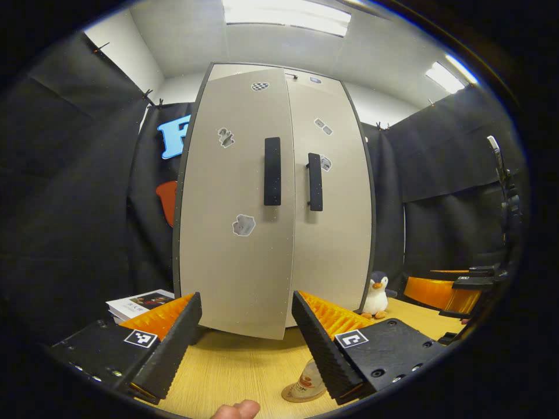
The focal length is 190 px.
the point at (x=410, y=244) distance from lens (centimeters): 88.2
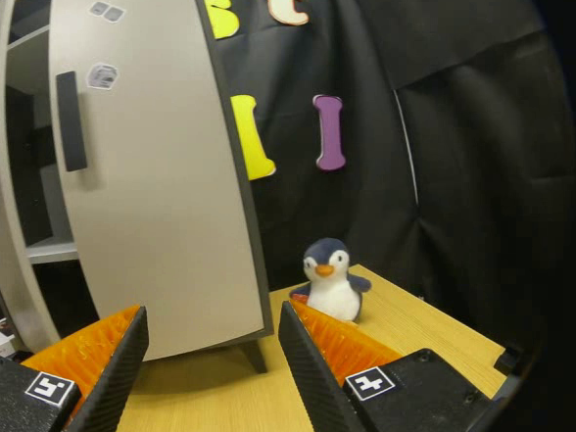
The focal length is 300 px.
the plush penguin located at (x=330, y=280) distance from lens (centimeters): 58.3
